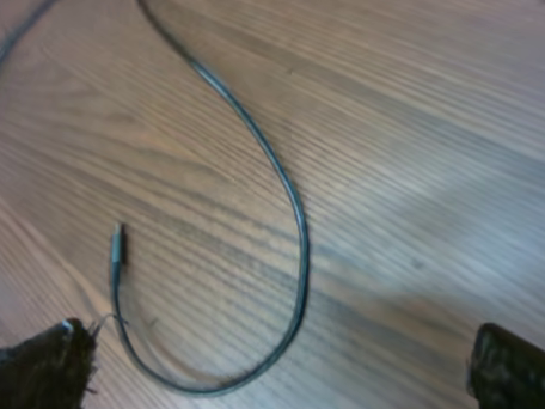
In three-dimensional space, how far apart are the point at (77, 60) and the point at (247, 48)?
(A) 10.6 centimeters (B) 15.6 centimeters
(B) 15.6 centimeters
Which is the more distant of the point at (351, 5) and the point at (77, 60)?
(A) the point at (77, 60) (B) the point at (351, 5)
(A) the point at (77, 60)
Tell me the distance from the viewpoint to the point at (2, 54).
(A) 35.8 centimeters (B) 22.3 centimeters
(A) 35.8 centimeters
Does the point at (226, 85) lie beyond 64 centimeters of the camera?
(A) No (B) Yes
(A) No
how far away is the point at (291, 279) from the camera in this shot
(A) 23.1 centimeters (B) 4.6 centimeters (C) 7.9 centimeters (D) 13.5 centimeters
(A) 23.1 centimeters
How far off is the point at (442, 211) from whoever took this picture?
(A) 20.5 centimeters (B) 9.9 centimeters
(A) 20.5 centimeters
